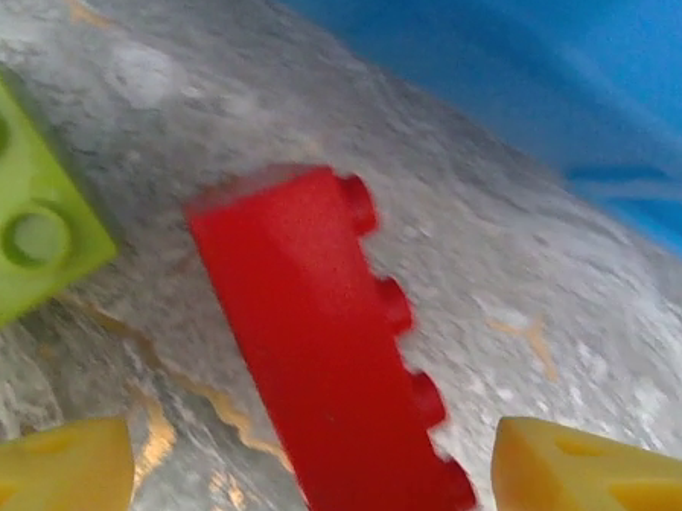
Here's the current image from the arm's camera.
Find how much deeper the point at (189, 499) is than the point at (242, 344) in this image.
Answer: The point at (189, 499) is farther by 3.4cm.
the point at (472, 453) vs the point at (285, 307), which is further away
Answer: The point at (472, 453) lies farther out.
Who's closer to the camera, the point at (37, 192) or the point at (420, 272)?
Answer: Closer: the point at (37, 192)
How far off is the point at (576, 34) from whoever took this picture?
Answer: It's about 5.4cm away.
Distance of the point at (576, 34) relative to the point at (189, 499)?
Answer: Straight line: 9.8cm.
